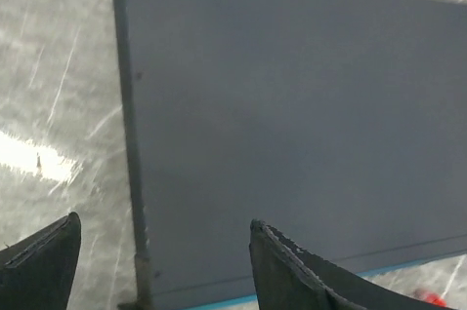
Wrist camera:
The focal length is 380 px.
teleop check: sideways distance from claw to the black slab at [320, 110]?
5.4 in to the right

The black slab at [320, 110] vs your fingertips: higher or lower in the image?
higher

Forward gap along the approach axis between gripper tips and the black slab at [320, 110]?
7.9 in

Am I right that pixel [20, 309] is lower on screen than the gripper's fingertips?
yes

